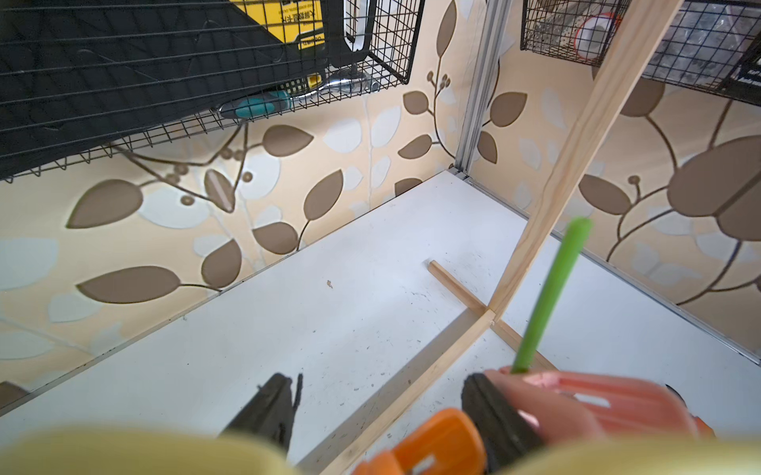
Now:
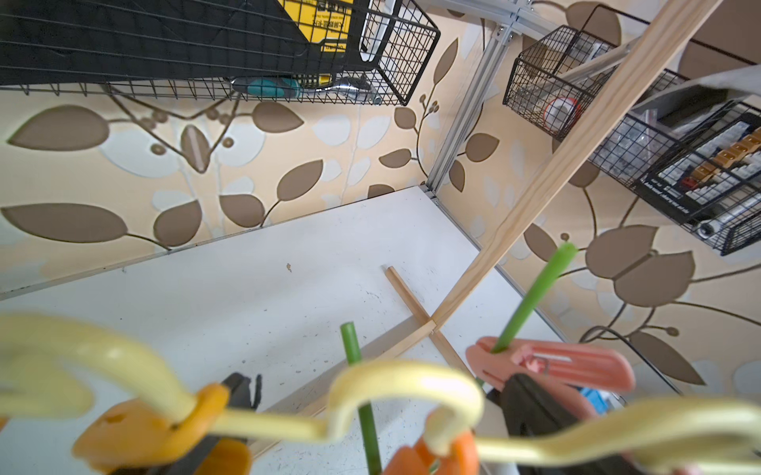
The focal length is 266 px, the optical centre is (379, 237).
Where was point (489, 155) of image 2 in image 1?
[518, 114]
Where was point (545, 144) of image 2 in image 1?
[583, 78]
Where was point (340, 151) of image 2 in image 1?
[357, 156]
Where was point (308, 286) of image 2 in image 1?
[352, 299]
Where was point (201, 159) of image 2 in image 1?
[227, 199]
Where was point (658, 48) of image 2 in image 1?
out of view
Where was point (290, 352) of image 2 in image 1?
[345, 369]
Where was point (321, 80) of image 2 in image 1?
[311, 82]
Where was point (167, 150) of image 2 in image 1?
[195, 199]
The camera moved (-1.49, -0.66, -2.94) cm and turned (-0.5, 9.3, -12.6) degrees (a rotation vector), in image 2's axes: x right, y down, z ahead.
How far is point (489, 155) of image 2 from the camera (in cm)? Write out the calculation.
In image 1: (518, 114)
Lens distortion: small, but non-square pixels can throw off triangulation
Estimated depth ~ 69.6 cm
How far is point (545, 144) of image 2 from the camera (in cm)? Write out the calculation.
In image 1: (583, 78)
Lens distortion: small, but non-square pixels can throw off triangulation
Estimated depth ~ 58.5 cm
